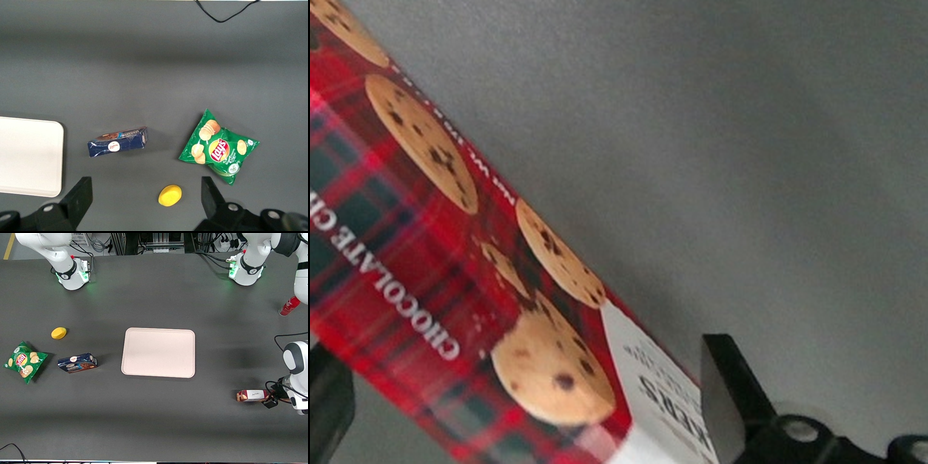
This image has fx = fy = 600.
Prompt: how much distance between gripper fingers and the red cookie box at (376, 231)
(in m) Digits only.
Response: 0.061

